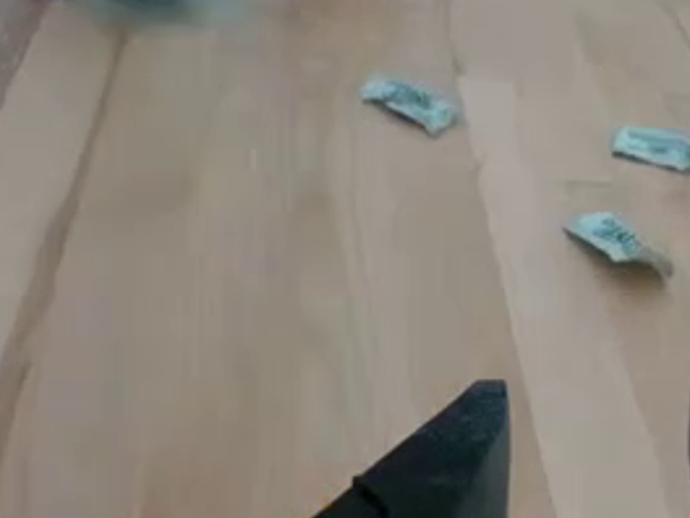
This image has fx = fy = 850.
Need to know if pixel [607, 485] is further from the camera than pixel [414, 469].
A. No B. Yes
B. Yes
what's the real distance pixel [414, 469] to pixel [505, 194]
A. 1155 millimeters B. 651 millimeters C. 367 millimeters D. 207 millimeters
C. 367 millimeters
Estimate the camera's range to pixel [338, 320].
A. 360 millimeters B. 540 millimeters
A. 360 millimeters
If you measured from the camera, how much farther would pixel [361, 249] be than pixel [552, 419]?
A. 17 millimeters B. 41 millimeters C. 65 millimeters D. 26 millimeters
C. 65 millimeters
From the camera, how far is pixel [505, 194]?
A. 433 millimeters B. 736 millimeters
A. 433 millimeters
